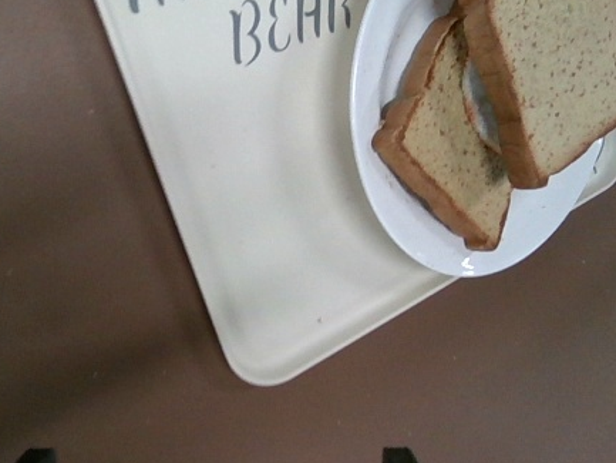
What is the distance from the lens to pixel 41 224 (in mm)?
248

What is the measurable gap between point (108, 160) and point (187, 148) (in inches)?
1.58

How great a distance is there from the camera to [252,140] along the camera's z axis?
298 mm

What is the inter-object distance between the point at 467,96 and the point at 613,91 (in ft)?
0.295

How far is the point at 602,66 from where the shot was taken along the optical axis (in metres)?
0.341

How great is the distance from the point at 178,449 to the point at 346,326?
5.01 inches

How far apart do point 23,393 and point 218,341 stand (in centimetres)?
10.4

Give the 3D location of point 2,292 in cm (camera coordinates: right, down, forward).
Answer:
(-14.3, 2.8, 24.3)

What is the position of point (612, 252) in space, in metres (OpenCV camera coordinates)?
(0.263, 0.019, 0.502)

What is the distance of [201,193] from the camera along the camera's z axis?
28.7cm

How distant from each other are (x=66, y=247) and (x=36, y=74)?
8.0 centimetres

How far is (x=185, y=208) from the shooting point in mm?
284

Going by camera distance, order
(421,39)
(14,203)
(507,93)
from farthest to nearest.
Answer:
(421,39)
(507,93)
(14,203)

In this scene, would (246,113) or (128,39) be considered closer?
(128,39)

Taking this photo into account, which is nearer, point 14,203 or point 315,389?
point 14,203

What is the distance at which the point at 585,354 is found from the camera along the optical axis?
1.665 ft

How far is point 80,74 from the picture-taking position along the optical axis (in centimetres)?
24.6

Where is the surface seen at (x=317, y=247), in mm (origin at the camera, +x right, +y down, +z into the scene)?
(5, 10, 335)

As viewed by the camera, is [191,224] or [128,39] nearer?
[128,39]

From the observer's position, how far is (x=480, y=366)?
1.424 ft

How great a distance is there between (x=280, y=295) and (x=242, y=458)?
0.343 feet

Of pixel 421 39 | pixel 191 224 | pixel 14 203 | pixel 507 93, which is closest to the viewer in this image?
pixel 14 203

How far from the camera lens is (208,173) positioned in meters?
0.288
